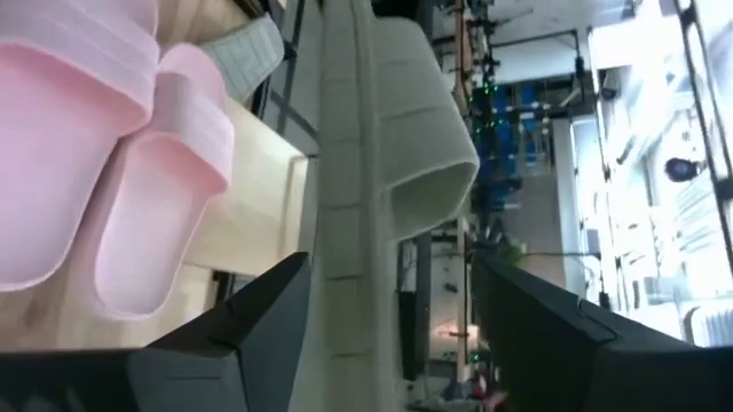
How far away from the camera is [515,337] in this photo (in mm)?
81

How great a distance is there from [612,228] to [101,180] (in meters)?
4.854

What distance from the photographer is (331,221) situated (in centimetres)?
13.1

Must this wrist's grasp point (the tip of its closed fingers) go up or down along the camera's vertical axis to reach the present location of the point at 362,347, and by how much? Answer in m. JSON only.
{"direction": "down", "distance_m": 0.029}

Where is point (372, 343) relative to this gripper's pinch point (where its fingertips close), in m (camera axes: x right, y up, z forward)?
(-0.008, -0.028, 0.013)

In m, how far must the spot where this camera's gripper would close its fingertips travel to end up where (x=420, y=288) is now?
2.824

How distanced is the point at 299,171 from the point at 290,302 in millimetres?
493

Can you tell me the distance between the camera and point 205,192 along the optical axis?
0.351 m

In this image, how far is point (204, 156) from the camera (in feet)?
1.037

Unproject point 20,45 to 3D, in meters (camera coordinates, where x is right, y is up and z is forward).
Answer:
(-0.195, 0.090, 0.210)

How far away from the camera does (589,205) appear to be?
13.976 feet

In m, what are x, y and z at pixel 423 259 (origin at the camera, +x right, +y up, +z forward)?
(0.474, -0.446, 2.986)

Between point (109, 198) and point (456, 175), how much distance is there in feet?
0.846

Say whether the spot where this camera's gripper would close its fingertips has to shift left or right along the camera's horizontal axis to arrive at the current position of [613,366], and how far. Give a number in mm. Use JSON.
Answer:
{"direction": "right", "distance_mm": 26}

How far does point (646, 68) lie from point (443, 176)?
5.155 meters

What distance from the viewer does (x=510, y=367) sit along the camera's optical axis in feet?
0.276

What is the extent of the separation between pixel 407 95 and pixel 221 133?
0.262 m

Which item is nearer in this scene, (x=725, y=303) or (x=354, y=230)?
(x=354, y=230)

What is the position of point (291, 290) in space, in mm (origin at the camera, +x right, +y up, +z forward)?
(-17, -20, 85)

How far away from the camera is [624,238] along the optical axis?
13.226 ft

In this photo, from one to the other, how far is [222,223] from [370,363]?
0.339 meters

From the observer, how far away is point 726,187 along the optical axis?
226.4cm

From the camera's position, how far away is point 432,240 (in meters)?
3.179

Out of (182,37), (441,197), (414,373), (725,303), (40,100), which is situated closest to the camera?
(441,197)

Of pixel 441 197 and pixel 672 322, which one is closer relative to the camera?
pixel 441 197

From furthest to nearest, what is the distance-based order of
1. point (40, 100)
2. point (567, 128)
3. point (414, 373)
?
point (567, 128), point (414, 373), point (40, 100)

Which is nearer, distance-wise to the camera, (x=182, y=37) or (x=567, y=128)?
(x=182, y=37)
